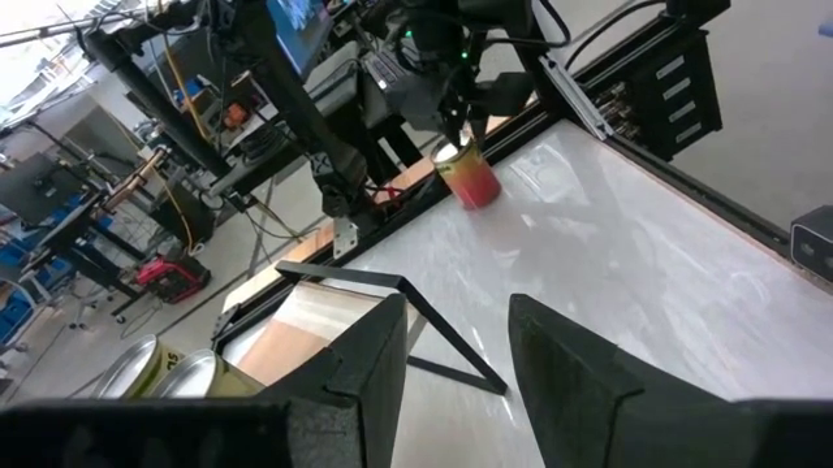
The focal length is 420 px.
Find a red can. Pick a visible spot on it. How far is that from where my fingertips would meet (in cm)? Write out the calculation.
Where the fingertips would meet: at (459, 311), depth ≈ 11.0 cm
Red can: at (464, 169), depth ≈ 58.1 cm
Ahead = object depth - fingertip depth = 58.1 - 11.0 = 47.1 cm
Right of the fingertips ≈ 5.0 cm
Down from the fingertips ≈ -11.3 cm
Distance = √(ahead² + right² + down²) = √(47.1² + 5.0² + (-11.3)²) = 48.7 cm
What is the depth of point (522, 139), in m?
0.676
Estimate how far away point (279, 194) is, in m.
3.735
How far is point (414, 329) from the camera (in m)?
0.316
